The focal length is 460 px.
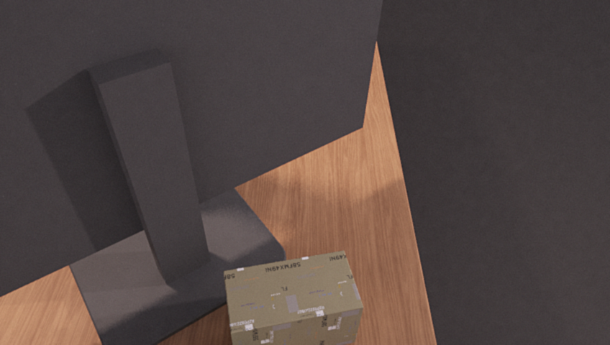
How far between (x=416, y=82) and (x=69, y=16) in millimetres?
2208

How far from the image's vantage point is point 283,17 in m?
0.427

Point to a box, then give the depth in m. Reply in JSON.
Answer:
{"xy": [294, 302], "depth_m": 0.440}

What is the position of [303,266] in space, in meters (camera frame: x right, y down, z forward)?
(-0.001, 0.095, 0.468)

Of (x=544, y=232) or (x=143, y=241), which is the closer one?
(x=143, y=241)

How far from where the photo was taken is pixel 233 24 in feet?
1.312

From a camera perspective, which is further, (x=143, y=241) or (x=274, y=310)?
(x=143, y=241)

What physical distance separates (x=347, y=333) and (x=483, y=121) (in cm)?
190.4

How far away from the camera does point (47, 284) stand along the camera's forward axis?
53.0 centimetres

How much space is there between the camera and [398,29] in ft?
9.048

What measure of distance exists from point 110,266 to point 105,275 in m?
0.013

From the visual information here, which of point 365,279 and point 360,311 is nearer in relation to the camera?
point 360,311

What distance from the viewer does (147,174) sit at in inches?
16.07

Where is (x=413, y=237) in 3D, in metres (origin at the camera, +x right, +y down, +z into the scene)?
(0.139, 0.083, 0.593)

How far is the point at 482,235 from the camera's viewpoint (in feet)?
5.550

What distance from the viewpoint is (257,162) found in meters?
0.531

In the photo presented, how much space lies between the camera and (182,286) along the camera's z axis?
523 millimetres

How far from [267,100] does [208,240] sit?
0.198 meters
